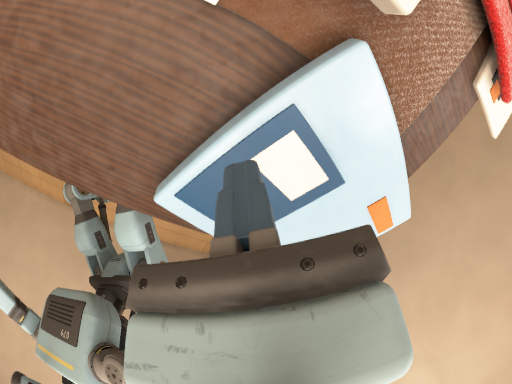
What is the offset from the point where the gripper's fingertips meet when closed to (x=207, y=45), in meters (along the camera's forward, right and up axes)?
(0.087, -0.058, 0.188)

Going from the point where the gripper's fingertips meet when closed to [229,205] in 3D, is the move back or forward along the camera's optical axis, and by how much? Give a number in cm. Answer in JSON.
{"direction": "back", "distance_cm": 3.8}

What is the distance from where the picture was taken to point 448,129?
324mm

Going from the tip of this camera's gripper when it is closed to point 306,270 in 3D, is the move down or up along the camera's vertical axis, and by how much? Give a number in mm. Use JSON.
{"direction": "down", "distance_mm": 28}

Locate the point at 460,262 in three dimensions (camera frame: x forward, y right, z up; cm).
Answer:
(78.0, 128.9, -44.4)

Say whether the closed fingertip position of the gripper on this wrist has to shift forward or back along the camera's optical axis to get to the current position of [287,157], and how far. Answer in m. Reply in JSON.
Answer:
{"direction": "forward", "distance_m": 0.161}

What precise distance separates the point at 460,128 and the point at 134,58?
6.287ft

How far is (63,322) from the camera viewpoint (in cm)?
33.6

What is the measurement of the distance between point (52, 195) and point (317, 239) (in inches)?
90.36

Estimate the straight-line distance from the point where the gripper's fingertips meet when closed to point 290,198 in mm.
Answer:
234

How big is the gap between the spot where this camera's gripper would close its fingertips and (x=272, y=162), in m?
0.173

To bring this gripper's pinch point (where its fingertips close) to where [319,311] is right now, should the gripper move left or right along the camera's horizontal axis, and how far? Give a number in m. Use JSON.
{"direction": "right", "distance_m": 0.023}

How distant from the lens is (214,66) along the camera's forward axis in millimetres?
240

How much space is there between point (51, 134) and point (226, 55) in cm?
37.4

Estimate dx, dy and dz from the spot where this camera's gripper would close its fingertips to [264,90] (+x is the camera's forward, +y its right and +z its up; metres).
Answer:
(0.141, 0.018, 0.142)

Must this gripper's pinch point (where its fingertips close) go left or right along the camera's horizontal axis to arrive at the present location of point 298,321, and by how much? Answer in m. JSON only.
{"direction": "right", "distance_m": 0.017}

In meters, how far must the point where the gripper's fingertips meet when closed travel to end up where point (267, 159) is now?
0.168

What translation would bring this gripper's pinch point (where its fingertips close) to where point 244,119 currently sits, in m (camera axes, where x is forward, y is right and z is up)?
(0.123, -0.009, 0.089)

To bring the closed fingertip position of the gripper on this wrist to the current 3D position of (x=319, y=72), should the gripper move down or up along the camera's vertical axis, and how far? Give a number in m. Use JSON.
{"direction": "up", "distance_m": 0.138}

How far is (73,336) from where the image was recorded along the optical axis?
308 millimetres
